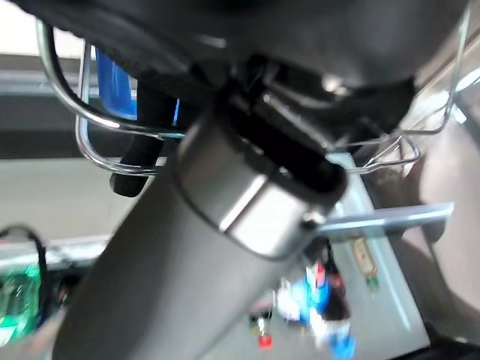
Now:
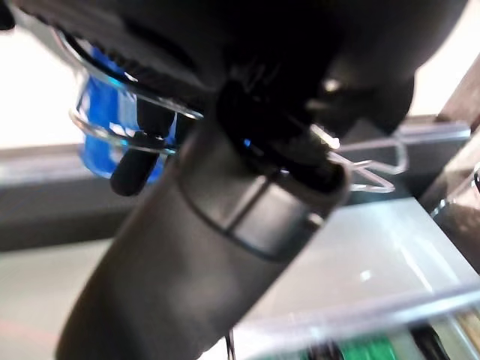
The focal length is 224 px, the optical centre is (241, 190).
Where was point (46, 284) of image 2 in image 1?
[19, 189]
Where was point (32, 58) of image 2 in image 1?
out of view
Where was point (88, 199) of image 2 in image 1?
[58, 113]
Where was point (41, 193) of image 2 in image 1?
[9, 102]
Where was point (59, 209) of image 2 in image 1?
[28, 120]
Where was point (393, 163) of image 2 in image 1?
hidden
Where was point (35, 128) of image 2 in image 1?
out of view
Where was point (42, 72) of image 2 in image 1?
out of view
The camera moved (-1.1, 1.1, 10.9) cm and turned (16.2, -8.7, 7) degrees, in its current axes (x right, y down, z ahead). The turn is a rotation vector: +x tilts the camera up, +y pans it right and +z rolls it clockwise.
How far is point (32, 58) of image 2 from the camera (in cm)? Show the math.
Same point in image 1: out of view, so can't triangulate
Estimated depth ≈ 44.2 cm
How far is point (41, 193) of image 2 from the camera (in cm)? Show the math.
Same point in image 1: (9, 102)
Lens distortion: too large to triangulate
Estimated depth ≈ 52.3 cm
